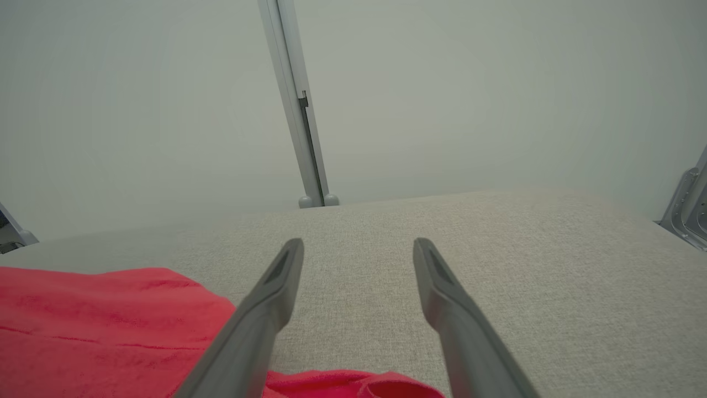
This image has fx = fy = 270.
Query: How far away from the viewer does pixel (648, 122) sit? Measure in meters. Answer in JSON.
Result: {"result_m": 0.611}
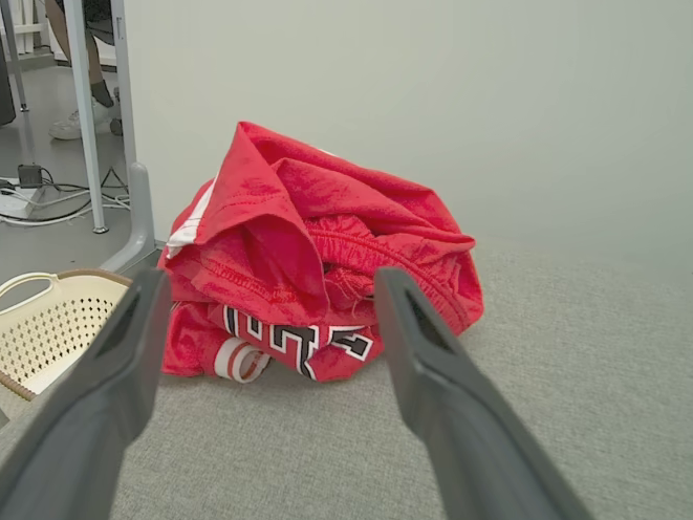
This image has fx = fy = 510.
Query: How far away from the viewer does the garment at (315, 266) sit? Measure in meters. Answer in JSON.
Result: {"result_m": 0.240}
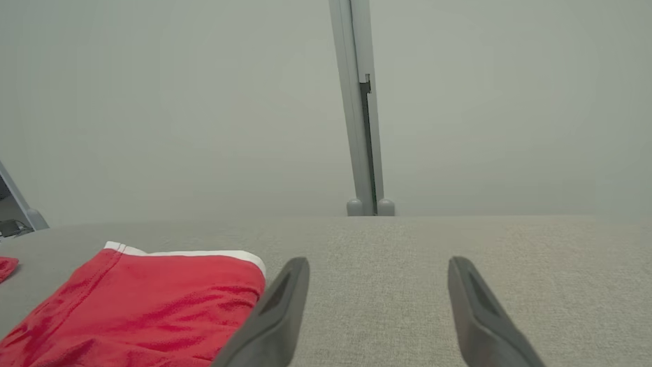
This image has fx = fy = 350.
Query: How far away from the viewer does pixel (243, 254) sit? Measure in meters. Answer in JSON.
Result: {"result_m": 0.328}
